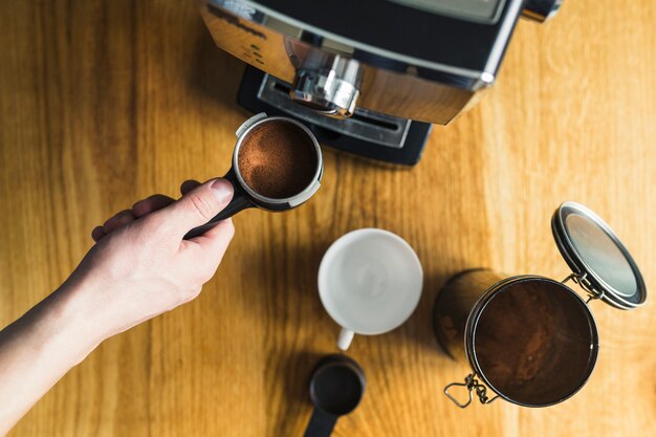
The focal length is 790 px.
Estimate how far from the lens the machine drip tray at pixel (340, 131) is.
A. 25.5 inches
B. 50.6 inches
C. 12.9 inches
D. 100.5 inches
A.

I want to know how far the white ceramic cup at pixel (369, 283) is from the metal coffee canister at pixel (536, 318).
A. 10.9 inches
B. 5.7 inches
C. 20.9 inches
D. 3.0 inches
B.

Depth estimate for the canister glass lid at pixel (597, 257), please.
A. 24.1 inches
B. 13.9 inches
A.

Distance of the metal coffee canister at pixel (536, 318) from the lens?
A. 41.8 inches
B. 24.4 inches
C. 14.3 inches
B.

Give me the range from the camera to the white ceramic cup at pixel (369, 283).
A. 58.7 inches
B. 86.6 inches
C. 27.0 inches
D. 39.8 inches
C.

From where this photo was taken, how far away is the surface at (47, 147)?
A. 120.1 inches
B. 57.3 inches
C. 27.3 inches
C.

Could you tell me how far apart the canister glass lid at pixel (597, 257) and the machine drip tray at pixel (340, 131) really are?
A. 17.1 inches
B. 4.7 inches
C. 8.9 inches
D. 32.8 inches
C.

